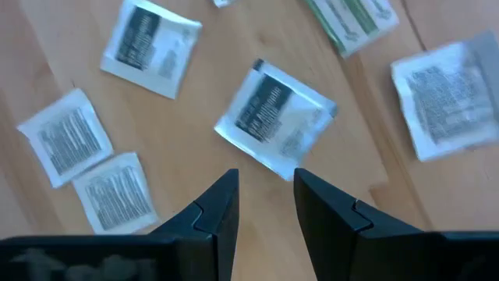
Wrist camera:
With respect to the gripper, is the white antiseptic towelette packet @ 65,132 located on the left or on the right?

left

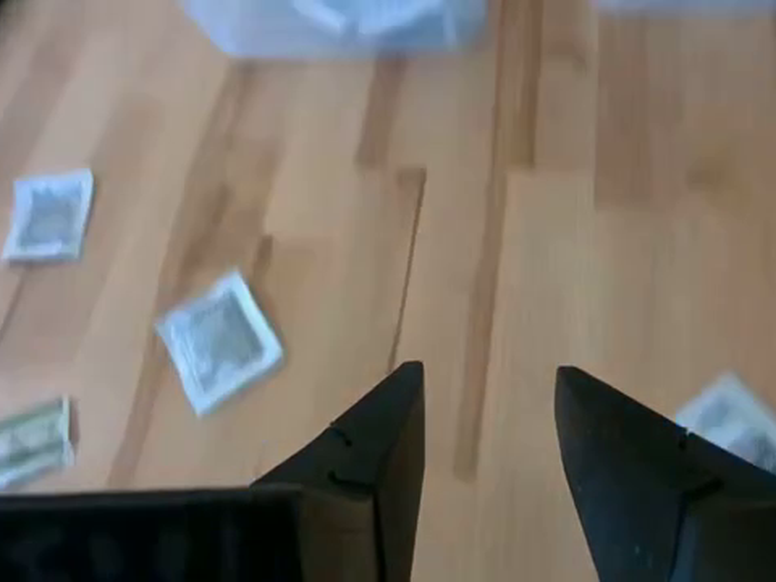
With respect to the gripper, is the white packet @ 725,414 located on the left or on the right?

right

